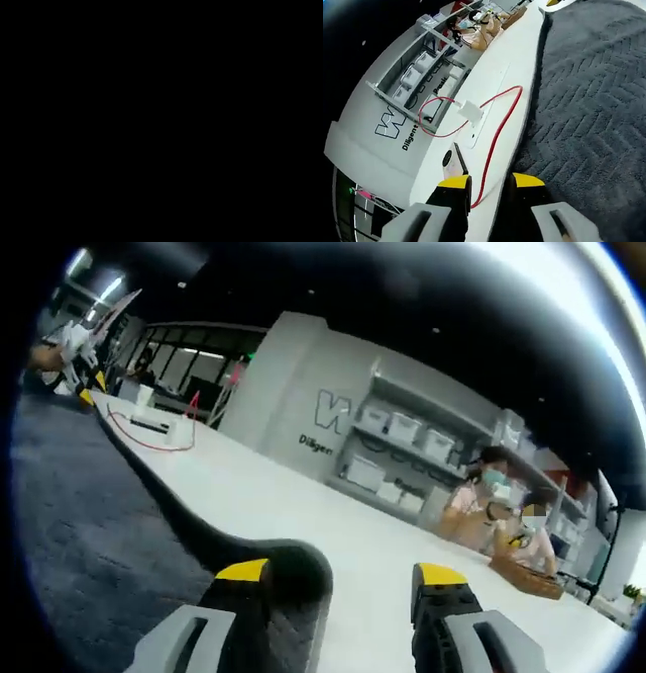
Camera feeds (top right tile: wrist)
* **the white table at 498,87 distance from viewpoint:** 258 millimeters
* **est. distance the spot at 490,88 to the white table at 498,87:** 39 millimeters
* **viewer distance to the spot at 485,137:** 230 millimeters
* **less depth (the spot at 400,202 vs the spot at 485,157):** The spot at 485,157
* **closer one (the spot at 449,128, the spot at 583,63):** The spot at 583,63
* **viewer distance to the spot at 490,88:** 294 millimeters
